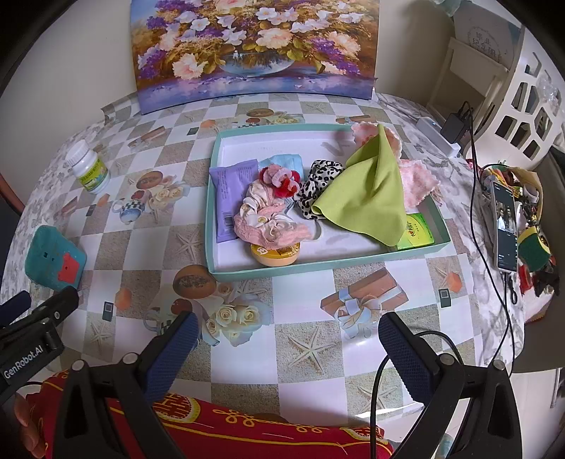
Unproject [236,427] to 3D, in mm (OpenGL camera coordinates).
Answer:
(-38, -135, -119)

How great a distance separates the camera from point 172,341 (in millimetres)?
77

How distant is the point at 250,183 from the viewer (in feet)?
0.776

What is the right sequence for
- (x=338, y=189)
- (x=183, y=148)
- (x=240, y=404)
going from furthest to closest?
1. (x=183, y=148)
2. (x=338, y=189)
3. (x=240, y=404)

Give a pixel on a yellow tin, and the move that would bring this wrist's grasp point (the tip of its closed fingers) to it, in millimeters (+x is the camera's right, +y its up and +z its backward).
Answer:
(275, 256), offset (-11, 29, -72)

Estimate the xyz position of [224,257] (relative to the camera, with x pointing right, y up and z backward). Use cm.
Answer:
(-7.0, -1.0, -23.6)

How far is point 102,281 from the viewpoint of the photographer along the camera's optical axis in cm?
21.8

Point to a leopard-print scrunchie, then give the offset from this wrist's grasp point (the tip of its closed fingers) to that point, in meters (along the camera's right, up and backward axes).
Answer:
(318, 184), offset (0.035, 0.109, -0.106)

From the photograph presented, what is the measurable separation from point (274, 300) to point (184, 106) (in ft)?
1.620

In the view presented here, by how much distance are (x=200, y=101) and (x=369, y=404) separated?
640 mm

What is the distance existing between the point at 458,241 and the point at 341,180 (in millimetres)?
216

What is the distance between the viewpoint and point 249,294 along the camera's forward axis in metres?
0.223

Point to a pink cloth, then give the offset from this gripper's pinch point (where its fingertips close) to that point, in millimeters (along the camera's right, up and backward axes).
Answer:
(417, 180), offset (190, 136, -135)

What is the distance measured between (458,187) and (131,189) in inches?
23.41

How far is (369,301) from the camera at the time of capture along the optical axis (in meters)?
0.222

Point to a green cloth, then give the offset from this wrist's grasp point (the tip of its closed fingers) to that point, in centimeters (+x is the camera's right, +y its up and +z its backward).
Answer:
(371,191), offset (9.8, 10.3, -10.4)

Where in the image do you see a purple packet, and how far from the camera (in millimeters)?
(230, 198), 242 millimeters

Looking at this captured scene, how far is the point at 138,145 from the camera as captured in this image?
0.337 m

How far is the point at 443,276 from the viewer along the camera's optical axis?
0.768 ft

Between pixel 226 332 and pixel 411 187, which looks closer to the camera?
pixel 226 332

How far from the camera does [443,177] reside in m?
0.318

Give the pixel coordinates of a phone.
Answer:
(507, 226)

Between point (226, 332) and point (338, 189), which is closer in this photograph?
point (226, 332)
